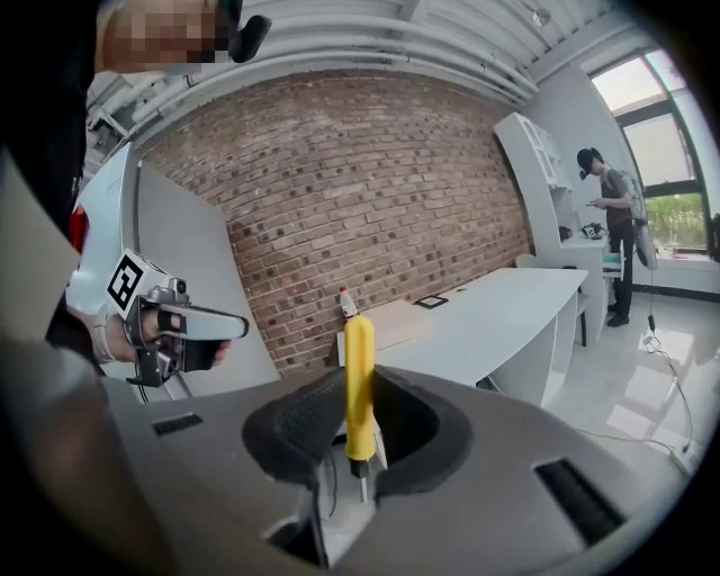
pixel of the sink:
Can't see any sink.
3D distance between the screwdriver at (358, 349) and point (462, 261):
45.7 inches.
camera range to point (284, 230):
31.7 inches.
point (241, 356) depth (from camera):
21.5 inches.
